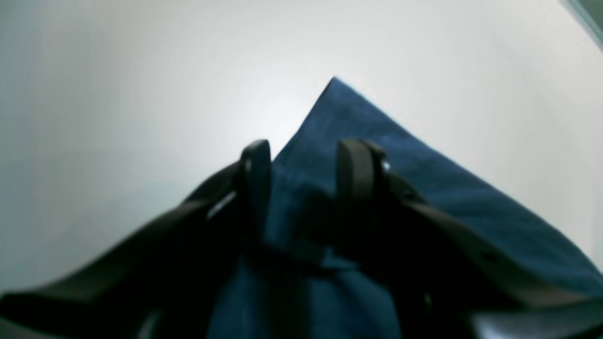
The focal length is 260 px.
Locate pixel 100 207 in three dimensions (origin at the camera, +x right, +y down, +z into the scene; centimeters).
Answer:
(-11.3, 1.9, 13.9)

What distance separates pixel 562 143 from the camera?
0.857 feet

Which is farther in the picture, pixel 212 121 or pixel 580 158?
pixel 580 158

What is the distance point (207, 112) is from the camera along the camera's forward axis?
176mm

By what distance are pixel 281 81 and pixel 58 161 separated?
14.9cm

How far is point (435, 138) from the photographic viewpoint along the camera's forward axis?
21.9cm

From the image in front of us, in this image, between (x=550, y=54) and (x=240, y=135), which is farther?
(x=550, y=54)

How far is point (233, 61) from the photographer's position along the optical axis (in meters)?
0.196

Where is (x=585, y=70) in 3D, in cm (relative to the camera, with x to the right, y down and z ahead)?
(36.9, -13.5, 33.0)

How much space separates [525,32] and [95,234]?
474mm

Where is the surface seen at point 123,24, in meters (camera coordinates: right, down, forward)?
(-0.133, -0.107, 0.183)

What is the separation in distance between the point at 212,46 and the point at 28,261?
6.74 inches

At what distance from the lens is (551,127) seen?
0.266 meters

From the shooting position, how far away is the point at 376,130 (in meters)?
0.202

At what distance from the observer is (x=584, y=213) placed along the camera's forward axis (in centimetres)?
23.3

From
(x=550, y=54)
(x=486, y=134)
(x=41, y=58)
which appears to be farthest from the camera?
(x=550, y=54)

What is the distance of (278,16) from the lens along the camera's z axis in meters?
0.223

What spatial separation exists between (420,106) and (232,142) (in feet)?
0.548

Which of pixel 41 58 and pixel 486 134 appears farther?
pixel 486 134

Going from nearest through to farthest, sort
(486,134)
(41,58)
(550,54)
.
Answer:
(41,58) → (486,134) → (550,54)

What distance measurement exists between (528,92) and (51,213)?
41.9cm

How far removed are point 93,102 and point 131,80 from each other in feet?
0.090

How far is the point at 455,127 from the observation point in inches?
9.03
